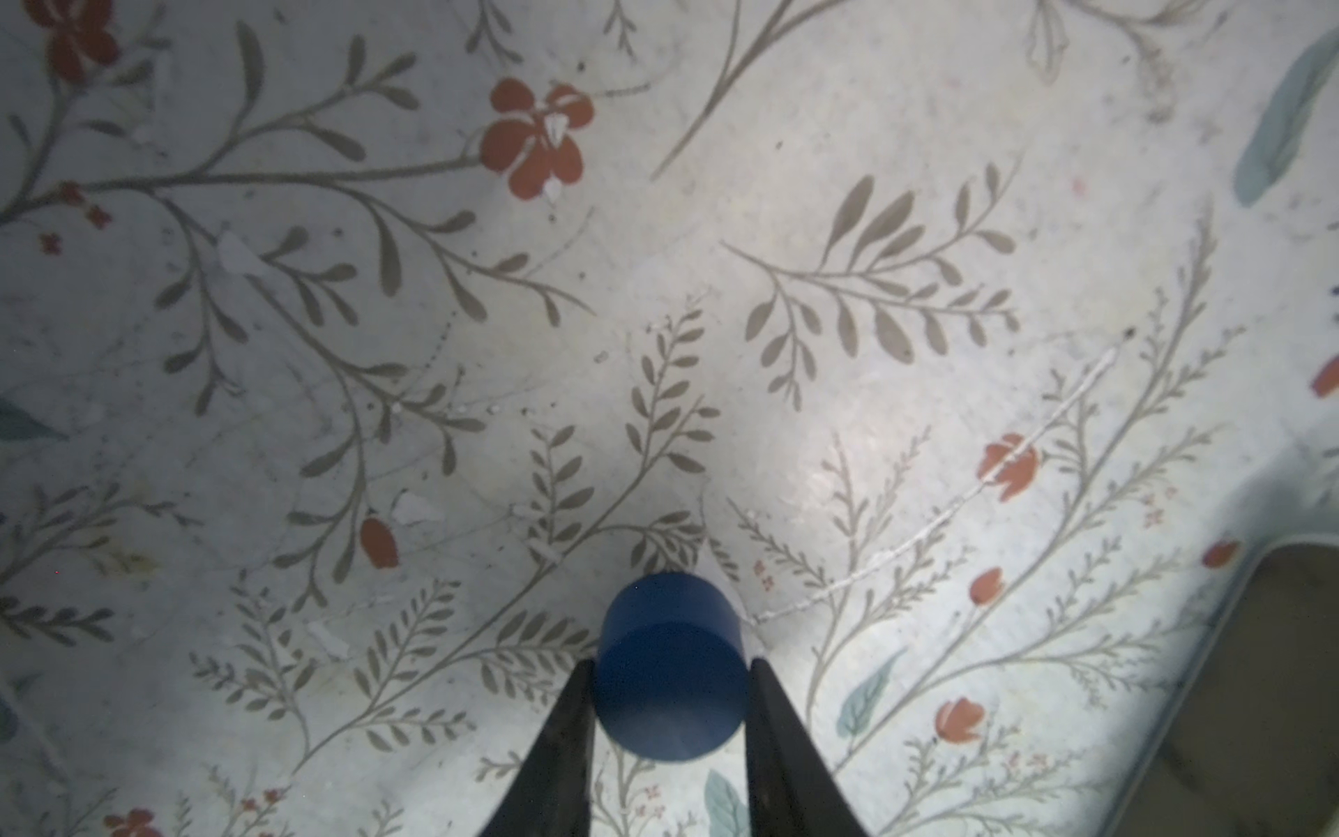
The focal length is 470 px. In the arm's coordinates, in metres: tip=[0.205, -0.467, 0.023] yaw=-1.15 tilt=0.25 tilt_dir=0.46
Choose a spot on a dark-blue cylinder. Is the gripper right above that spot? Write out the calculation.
Dark-blue cylinder: pixel (671, 669)
Where the gripper would land: (666, 691)
Error right in the picture ≈ 0.001 m
Error up in the picture ≈ 0.009 m
Picture right, in the arm's axes = (cos(yaw), sin(yaw)) = (cos(-1.15), sin(-1.15)) = (0.408, -0.913)
Picture up, in the arm's axes = (-sin(yaw), cos(yaw)) = (0.913, 0.408)
Move = error right × picture right + error up × picture up = 0.001 × (0.408, -0.913) + 0.009 × (0.913, 0.408) = (0.009, 0.003) m
New position = tip + move = (0.205, -0.467) + (0.009, 0.003) = (0.214, -0.464) m
Distance to move = √(0.009² + 0.003²) = 0.009 m
Lined up (within 0.02 m)? 0.009 < 0.02, so yes
